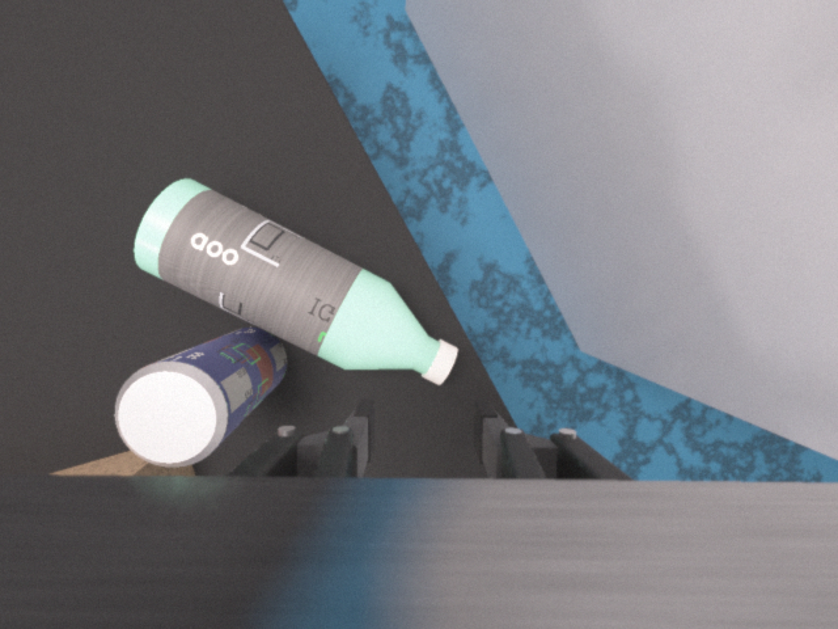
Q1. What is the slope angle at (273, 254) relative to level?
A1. around 30 deg

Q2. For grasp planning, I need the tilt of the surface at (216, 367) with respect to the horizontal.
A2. around 90 deg

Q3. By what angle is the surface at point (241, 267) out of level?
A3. around 2 deg

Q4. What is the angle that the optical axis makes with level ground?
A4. around 83 deg

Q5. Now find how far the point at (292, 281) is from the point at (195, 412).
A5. around 9.6 cm

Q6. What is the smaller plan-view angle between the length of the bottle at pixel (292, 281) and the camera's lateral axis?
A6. around 28 deg

